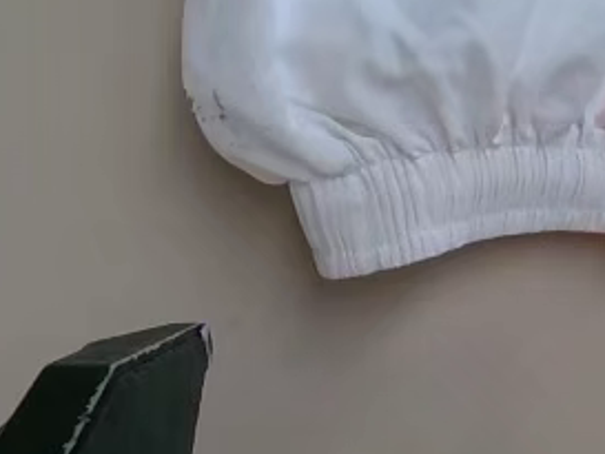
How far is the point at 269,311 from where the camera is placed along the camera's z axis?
8.31 inches

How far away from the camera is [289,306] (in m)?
0.21

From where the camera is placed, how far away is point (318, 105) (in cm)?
21.6

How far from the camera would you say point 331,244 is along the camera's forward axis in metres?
0.21

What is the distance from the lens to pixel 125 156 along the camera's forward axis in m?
0.21

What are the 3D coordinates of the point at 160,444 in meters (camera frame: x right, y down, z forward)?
(-0.013, 0.021, 0.085)

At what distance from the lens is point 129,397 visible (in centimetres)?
7.7

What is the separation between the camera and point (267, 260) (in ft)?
0.70

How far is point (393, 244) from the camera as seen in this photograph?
0.21m

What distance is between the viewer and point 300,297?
0.21 meters
